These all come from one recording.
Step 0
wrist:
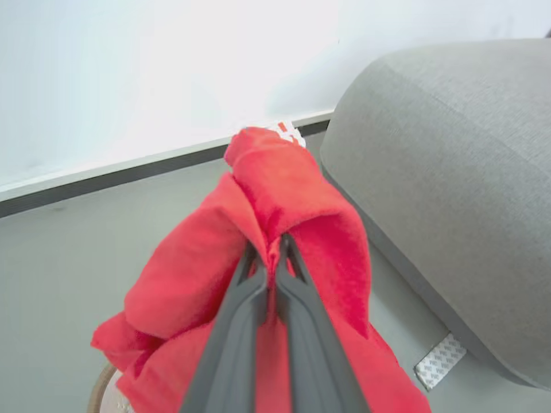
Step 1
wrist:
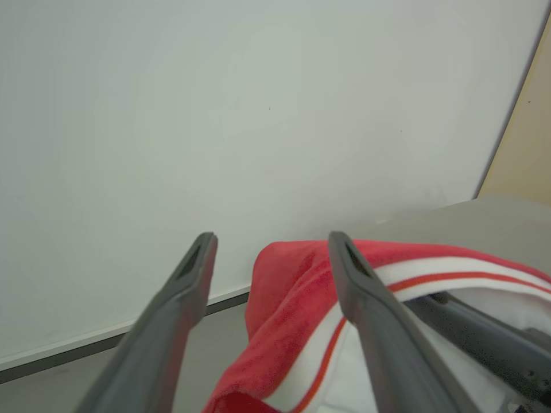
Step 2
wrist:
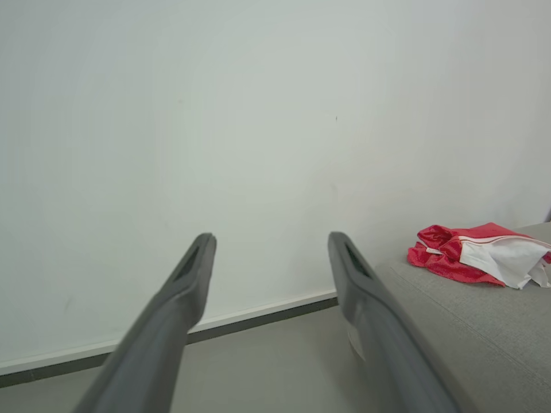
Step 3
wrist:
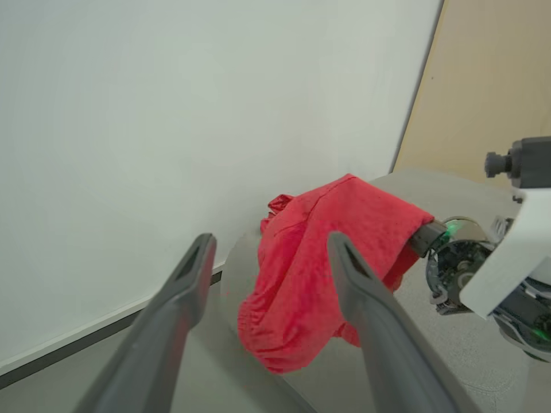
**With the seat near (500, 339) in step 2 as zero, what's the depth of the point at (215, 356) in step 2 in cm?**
29.0

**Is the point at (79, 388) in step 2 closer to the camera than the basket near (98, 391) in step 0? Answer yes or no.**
No

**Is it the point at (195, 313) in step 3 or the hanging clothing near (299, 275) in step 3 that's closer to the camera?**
point at (195, 313) in step 3

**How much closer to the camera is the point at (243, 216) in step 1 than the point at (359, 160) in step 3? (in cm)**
62.5

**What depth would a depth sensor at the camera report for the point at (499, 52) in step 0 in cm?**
46.8

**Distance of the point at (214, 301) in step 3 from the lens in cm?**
86.2

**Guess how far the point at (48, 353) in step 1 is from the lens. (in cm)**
58.6

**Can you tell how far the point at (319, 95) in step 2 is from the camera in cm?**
63.8

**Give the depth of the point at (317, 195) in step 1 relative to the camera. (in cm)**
88.3

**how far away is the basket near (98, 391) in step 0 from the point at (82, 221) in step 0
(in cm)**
39.1

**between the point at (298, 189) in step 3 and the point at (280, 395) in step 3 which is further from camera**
point at (298, 189) in step 3

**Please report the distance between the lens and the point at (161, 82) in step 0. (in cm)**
52.3

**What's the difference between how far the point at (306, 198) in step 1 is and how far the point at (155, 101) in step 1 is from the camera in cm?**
32.1

